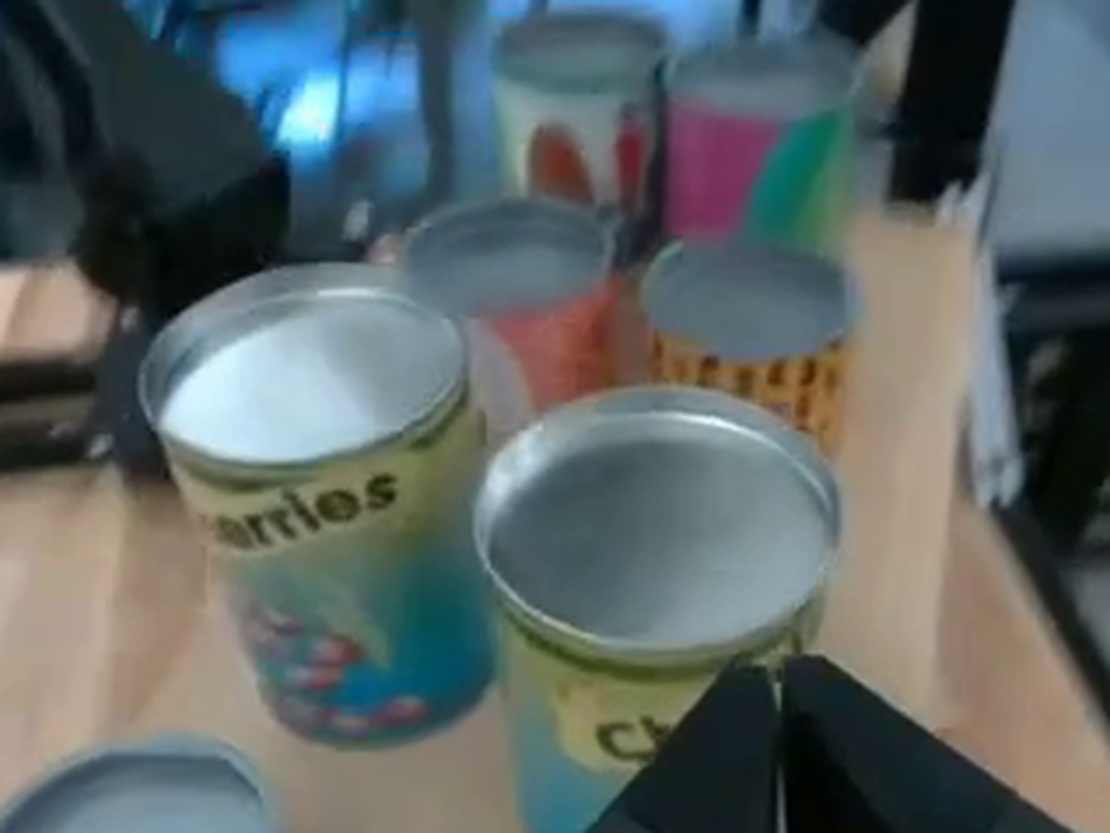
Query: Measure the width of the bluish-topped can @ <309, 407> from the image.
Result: 6 cm wide.
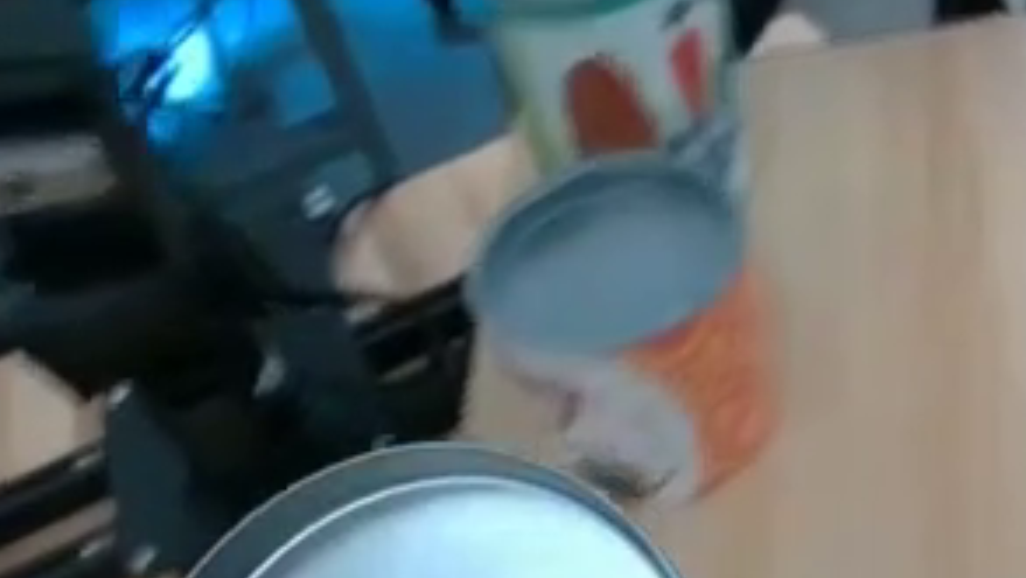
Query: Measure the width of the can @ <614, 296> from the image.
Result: 5 cm wide.
